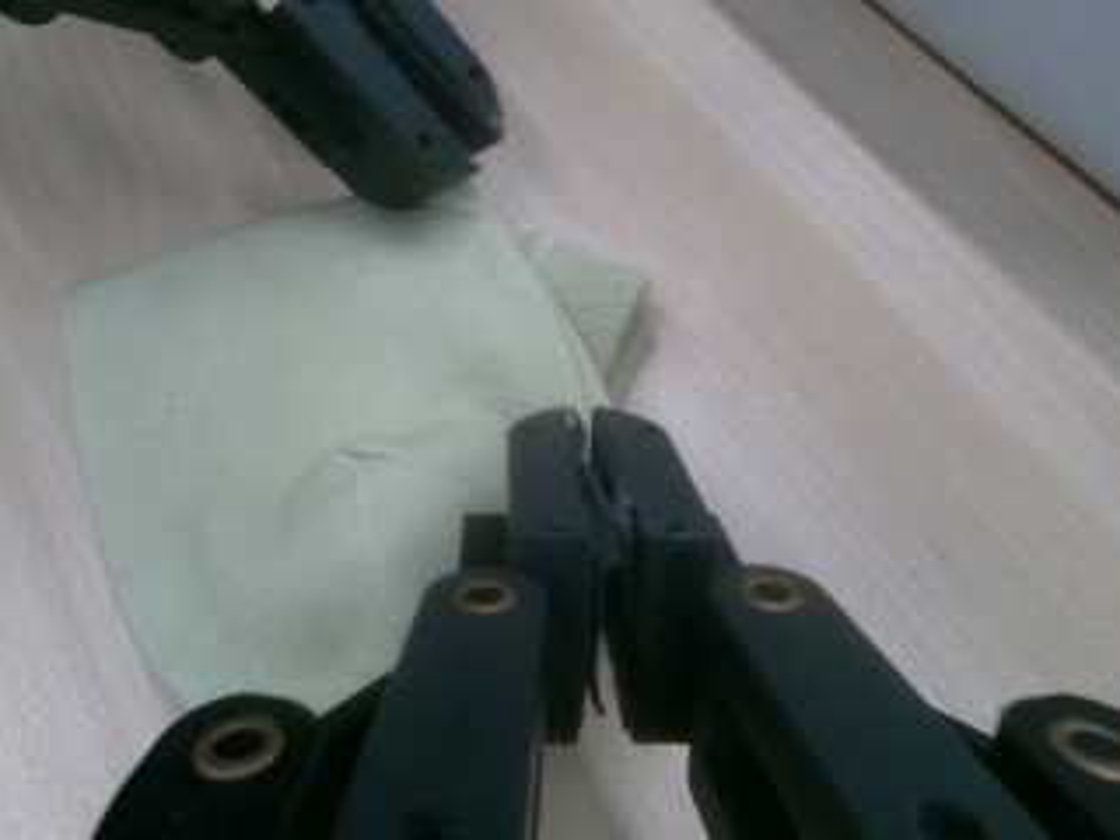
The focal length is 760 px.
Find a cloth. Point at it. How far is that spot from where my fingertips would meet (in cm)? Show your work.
Where the fingertips would meet: at (569, 464), depth ≈ 11.2 cm
Cloth: at (313, 358), depth ≈ 12.9 cm
Ahead = object depth - fingertip depth = 12.9 - 11.2 = 1.7 cm
Right of the fingertips ≈ -4.2 cm
Down from the fingertips ≈ -1.7 cm
Distance = sqrt(ahead^2 + right^2 + down^2) = sqrt(1.7^2 + (-4.2)^2 + (-1.7)^2) = 4.8 cm
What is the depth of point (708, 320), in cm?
14.6
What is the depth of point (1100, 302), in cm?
14.5
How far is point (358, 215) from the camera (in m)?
0.141
